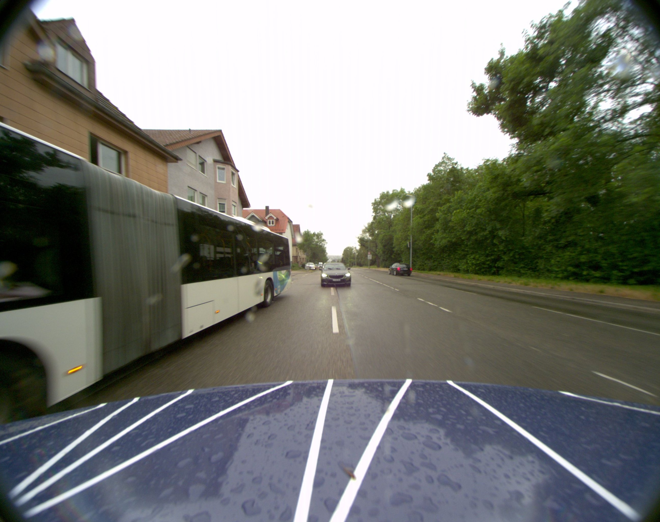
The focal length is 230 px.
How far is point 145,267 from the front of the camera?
3335 millimetres

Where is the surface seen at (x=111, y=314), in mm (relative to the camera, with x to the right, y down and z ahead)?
(-2647, 612, 2793)

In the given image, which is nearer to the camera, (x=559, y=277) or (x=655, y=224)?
(x=655, y=224)

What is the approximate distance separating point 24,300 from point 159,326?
1467 millimetres

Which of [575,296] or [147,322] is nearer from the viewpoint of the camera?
[147,322]

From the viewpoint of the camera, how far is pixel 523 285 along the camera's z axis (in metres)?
14.3

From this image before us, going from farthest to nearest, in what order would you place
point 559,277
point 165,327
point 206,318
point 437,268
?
1. point 437,268
2. point 559,277
3. point 206,318
4. point 165,327

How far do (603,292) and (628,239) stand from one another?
3347 mm

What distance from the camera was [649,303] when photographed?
28.5 feet

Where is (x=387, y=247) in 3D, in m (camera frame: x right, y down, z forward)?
(12.76, -3.66, 52.49)

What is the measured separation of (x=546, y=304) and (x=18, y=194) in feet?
45.4

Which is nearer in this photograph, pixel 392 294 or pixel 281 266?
pixel 281 266

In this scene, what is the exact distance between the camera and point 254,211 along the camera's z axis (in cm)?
4748

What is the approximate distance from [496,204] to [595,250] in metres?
6.96

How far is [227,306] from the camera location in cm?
541

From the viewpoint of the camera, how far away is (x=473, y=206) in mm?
20987

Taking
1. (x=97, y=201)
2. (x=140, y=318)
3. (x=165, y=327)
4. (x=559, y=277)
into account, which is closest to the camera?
(x=97, y=201)

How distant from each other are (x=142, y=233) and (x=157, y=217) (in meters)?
0.40

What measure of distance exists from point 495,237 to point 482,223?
5.55ft

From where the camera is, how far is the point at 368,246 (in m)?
77.8

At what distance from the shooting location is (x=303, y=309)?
8.21 meters

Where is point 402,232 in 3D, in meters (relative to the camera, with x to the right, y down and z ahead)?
(10.89, -4.67, 35.27)

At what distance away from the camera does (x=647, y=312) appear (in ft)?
24.8
